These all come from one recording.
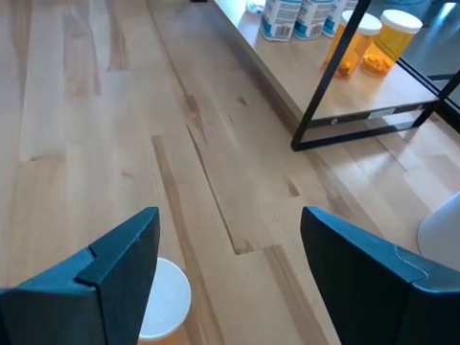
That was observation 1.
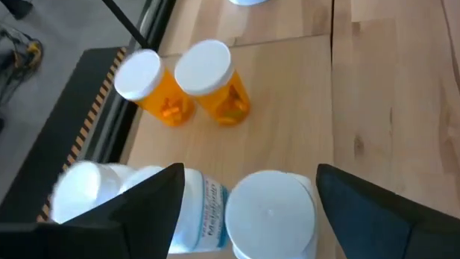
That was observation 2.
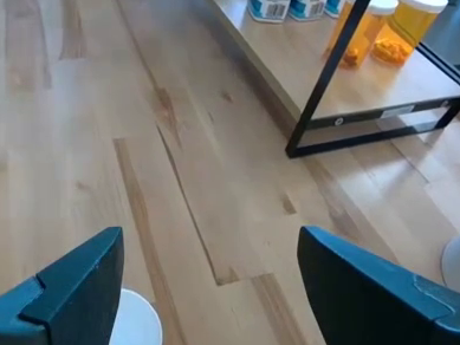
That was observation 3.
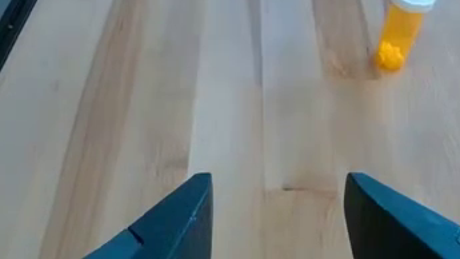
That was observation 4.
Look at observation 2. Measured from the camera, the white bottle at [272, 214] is 10 cm away.
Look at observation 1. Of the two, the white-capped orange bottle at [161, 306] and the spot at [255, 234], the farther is the spot at [255, 234].
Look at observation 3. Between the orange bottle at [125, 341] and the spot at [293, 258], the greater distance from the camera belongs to the spot at [293, 258].
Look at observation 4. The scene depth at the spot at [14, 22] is 34 cm.
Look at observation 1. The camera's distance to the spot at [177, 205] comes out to 28 cm.
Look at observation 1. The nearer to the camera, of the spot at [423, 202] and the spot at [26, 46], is the spot at [423, 202].
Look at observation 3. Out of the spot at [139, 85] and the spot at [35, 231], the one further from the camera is the spot at [139, 85].
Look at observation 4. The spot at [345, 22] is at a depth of 35 cm.
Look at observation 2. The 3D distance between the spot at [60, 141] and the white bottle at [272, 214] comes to 203 cm.
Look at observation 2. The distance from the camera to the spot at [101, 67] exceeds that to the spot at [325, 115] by 171 cm.
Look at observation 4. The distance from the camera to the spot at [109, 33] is 34 cm.
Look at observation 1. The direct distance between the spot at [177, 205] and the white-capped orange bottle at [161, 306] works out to 13 cm.
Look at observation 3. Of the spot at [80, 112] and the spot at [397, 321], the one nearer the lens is the spot at [397, 321].
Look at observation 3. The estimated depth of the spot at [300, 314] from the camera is 26 cm.
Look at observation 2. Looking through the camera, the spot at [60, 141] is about 171 cm away.
